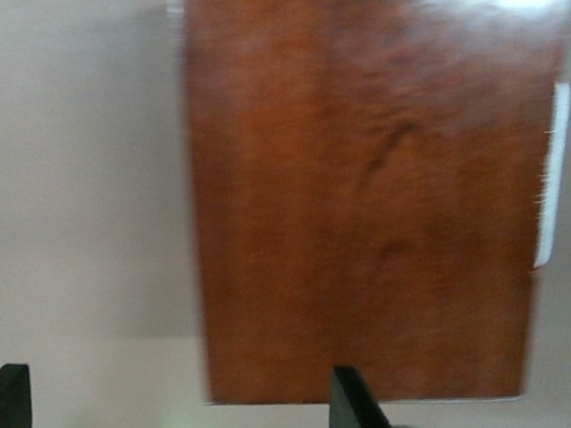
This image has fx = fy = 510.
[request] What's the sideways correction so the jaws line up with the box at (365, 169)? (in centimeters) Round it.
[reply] Right 12 cm
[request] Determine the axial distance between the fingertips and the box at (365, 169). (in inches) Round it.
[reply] 8 in
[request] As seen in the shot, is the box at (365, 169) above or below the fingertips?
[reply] Above
